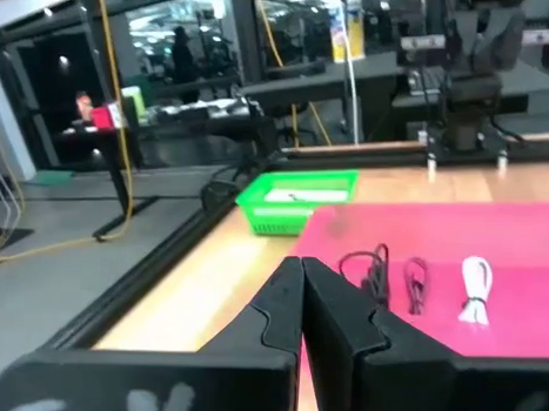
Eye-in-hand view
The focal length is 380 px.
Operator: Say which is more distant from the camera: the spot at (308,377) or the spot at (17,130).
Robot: the spot at (17,130)
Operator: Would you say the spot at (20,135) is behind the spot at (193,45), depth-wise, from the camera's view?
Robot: yep
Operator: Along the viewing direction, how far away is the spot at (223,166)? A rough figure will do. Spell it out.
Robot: three hundred eighty-one centimetres
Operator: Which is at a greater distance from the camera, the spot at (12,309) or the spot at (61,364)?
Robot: the spot at (12,309)
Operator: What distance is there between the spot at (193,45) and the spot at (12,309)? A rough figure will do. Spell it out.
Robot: two hundred fifty-five centimetres
